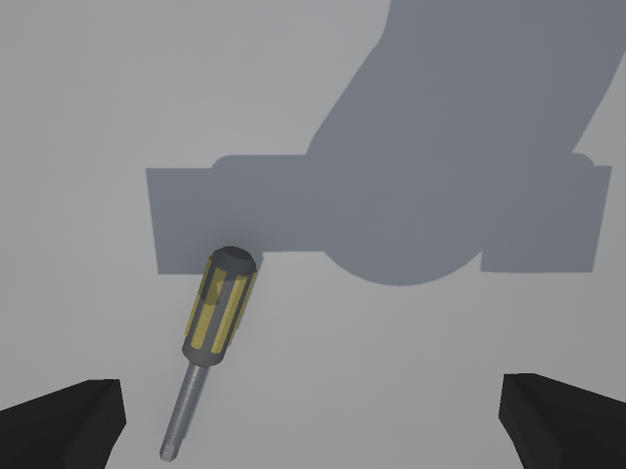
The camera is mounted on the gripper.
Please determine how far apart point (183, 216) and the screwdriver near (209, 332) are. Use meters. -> 0.047 meters
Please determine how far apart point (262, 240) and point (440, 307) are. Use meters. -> 0.081 meters
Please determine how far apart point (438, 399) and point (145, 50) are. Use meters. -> 0.189 meters
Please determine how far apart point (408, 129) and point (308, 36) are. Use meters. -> 0.049 meters
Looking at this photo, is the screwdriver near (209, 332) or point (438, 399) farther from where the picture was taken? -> point (438, 399)
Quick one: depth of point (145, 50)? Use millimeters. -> 158 millimeters
